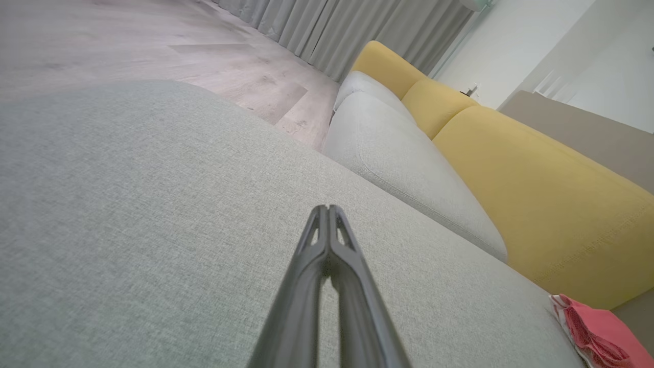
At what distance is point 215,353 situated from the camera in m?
0.130

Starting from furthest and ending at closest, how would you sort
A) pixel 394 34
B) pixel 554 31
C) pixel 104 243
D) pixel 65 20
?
pixel 394 34 > pixel 554 31 > pixel 65 20 > pixel 104 243

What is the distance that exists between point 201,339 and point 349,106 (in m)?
1.179

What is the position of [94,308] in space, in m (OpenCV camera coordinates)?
(-0.114, 0.056, 0.117)

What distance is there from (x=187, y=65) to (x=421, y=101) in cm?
169.1

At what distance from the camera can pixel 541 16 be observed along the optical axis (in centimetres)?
168.0

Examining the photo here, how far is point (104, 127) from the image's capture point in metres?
0.209

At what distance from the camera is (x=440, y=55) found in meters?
3.140

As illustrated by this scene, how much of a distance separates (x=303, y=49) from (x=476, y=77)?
2114mm

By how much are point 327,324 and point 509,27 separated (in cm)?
279.8

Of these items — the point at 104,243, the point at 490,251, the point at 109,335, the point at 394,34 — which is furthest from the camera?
the point at 394,34

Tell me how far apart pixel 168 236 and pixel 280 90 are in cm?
179.5

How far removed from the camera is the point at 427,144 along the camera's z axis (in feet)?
3.663

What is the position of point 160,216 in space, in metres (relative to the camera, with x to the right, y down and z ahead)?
(-0.114, 0.015, 0.169)

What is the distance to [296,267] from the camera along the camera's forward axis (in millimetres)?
74

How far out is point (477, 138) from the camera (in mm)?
1188

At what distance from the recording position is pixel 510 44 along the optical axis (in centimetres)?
187.8

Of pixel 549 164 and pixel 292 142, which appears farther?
pixel 549 164

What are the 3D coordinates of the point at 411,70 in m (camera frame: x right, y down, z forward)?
(0.844, -1.246, 2.481)

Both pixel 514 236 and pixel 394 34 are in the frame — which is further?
pixel 394 34

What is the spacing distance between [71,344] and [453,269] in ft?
1.165

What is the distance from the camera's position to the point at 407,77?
248.4 cm

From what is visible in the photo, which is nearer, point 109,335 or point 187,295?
point 109,335
